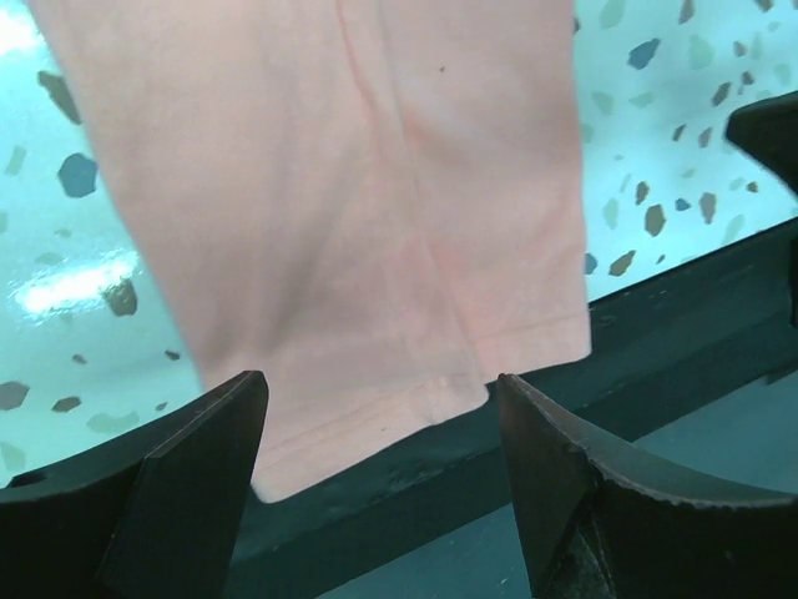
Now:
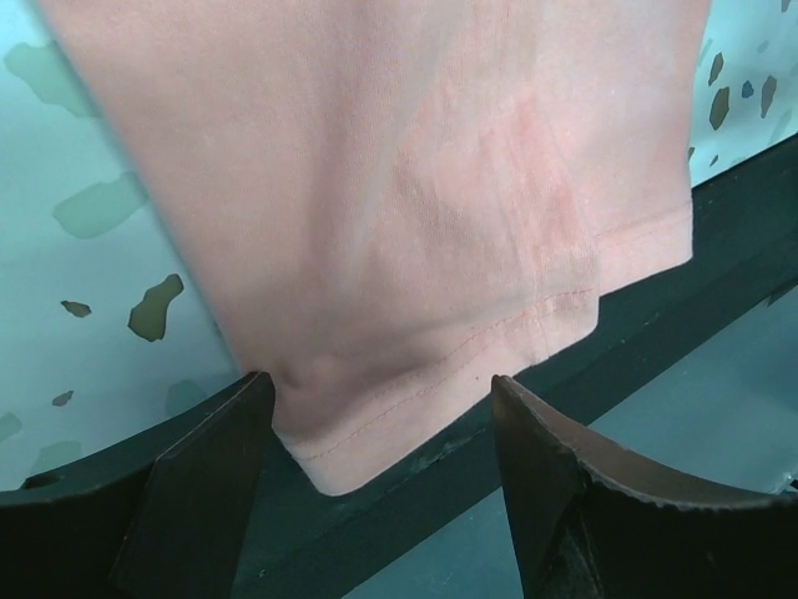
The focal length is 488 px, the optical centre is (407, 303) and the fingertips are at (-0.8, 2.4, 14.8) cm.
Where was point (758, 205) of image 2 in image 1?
[723, 294]
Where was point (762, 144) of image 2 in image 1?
[714, 244]
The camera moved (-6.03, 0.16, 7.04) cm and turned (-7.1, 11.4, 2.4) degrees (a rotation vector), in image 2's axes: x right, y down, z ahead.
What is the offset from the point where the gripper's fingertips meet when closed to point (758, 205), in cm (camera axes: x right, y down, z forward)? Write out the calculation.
Same point in image 1: (723, 294)
Lens distortion: small
Without the rotation = (723, 294) rotated by (7.1, -11.4, -2.4) degrees = (600, 227)
Disparity in x = 600 - 758 = -158 px
Pixels from centre = 600 - 407 = 193 px
Depth = (focal length * move right - pixels from centre * move ahead) / disparity = (488 * (-6.03) - 193 * 7.04) / (-158) = (-2942.64 - 1358.72) / (-158) = -4301.36 / (-158) = 27.2 cm
Right of the camera ≈ 19.9 cm
Down from the camera ≈ -5.6 cm
From the fingertips = (right, down, depth) - fingertips = (19.9, -5.6, 27.2) - (-0.8, 2.4, 14.8) = (20.7, -8.0, 12.4) cm
Between the fingers? no
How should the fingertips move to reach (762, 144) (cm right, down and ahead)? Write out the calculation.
Same point in image 1: (714, 244)
Lens distortion: small
Without the rotation = (714, 244) rotated by (7.1, -11.4, -2.4) degrees = (594, 180)
Disparity in x = 594 - 762 = -168 px
Pixels from centre = 594 - 407 = 187 px
Depth = (focal length * move right - pixels from centre * move ahead) / disparity = (488 * (-6.03) - 187 * 7.04) / (-168) = (-2942.64 - 1316.48) / (-168) = -4259.12 / (-168) = 25.4 cm
Right of the camera ≈ 18.8 cm
Down from the camera ≈ -8.4 cm
From the fingertips = (right, down, depth) - fingertips = (18.8, -8.4, 25.4) - (-0.8, 2.4, 14.8) = (19.6, -10.8, 10.6) cm
Between the fingers? no
